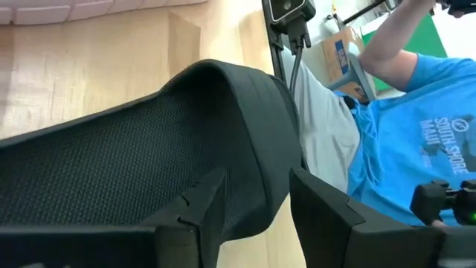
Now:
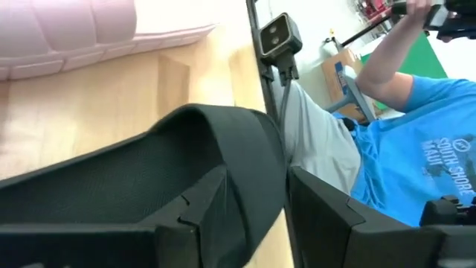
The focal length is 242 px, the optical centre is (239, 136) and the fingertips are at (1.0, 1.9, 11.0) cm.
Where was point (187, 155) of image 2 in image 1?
[202, 117]
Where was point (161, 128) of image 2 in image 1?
[175, 86]
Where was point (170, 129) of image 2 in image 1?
[185, 87]
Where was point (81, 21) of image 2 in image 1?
out of view
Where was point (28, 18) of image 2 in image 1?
out of view
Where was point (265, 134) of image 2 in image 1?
[282, 100]
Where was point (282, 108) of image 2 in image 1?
[293, 77]
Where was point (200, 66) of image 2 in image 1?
[211, 28]
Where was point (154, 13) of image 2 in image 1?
out of view
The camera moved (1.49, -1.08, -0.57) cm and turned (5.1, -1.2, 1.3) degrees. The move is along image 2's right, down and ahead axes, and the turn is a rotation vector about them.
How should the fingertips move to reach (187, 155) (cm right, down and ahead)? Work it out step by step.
Same point in image 1: (202, 117)
Lens distortion: small
With the camera's turn undone = (202, 117) rotated by (-5.1, 1.2, -1.3) degrees = (207, 139)
Parallax in x = 207 − 187 = 20 px
Pixels from centre = 207 − 239 = -32 px
Depth = (focal length × move right − pixels from centre × move ahead) ÷ parallax = (242 × 1.49 − (-32) × (-0.57)) ÷ 20 = (360.58 − 18.24) ÷ 20 = 342.34 ÷ 20 = 17.1 cm
Right of the camera = (x − centre x) × depth ÷ focal length = (187 − 239) × 17.1 ÷ 242 = -3.7 cm
Down from the camera = (y − centre y) × depth ÷ focal length = (155 − 136) × 17.1 ÷ 242 = 1.3 cm
Offset = (right, down, depth) − fingertips = (-3.7, 1.3, 17.1) − (1.0, 1.9, 11.0) = (-4.7, -0.6, 6.1) cm
If I closed now, would that point be between the fingertips? no
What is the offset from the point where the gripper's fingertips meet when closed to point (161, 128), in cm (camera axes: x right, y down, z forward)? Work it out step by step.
Same point in image 1: (175, 86)
Lens distortion: small
With the camera's turn undone = (175, 86) rotated by (-5.1, 1.2, -1.3) degrees = (180, 110)
Parallax in x = 180 − 161 = 19 px
Pixels from centre = 180 − 239 = -59 px
Depth = (focal length × move right − pixels from centre × move ahead) ÷ parallax = (242 × 1.49 − (-59) × (-0.57)) ÷ 19 = (360.58 − 33.63) ÷ 19 = 326.95 ÷ 19 = 17.2 cm
Right of the camera = (x − centre x) × depth ÷ focal length = (161 − 239) × 17.2 ÷ 242 = -5.5 cm
Down from the camera = (y − centre y) × depth ÷ focal length = (128 − 136) × 17.2 ÷ 242 = -0.6 cm
Offset = (right, down, depth) − fingertips = (-5.5, -0.6, 17.2) − (1.0, 1.9, 11.0) = (-6.5, -2.5, 6.2) cm
If I closed now, would that point be between the fingertips? no
